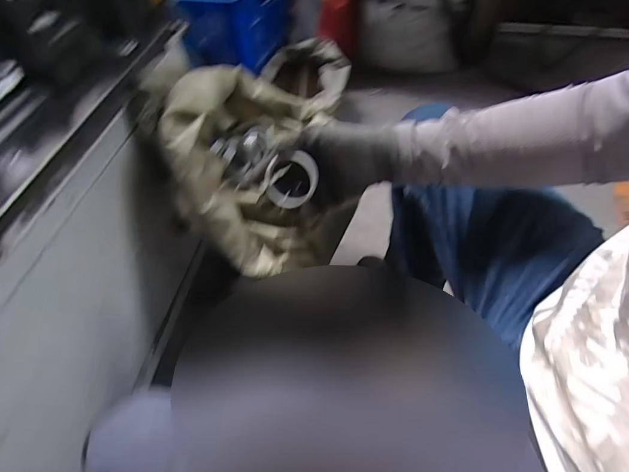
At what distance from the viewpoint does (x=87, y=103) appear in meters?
0.55

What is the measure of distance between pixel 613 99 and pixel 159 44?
0.69 metres

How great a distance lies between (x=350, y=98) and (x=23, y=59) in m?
1.17

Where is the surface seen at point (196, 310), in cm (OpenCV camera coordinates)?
(-28.2, 17.8, 84.1)

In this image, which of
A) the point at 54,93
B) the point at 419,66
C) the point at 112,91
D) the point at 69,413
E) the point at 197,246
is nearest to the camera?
the point at 54,93

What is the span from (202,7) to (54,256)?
894mm

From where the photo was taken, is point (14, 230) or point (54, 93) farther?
point (54, 93)

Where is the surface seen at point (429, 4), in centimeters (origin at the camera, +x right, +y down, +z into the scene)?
(41.8, -84.4, 128.7)

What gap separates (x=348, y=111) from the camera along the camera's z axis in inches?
58.41

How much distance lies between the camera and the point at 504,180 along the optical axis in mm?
404

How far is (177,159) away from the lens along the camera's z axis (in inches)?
21.38

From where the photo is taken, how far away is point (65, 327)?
0.67 meters

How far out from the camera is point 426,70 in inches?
60.89

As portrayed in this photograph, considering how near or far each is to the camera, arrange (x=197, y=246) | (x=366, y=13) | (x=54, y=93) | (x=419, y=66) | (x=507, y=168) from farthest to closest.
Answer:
1. (x=419, y=66)
2. (x=366, y=13)
3. (x=197, y=246)
4. (x=54, y=93)
5. (x=507, y=168)

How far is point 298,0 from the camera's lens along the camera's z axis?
1.35m

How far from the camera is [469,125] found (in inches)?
15.57

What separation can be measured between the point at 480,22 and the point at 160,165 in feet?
4.54

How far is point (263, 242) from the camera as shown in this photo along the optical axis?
62.1 cm

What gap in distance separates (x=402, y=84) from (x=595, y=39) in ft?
2.30

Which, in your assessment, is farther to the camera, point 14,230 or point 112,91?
point 112,91

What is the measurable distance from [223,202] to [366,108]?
3.503 ft

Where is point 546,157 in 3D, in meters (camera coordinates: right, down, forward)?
(0.243, -0.082, 0.370)

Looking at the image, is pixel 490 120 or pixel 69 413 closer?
pixel 490 120
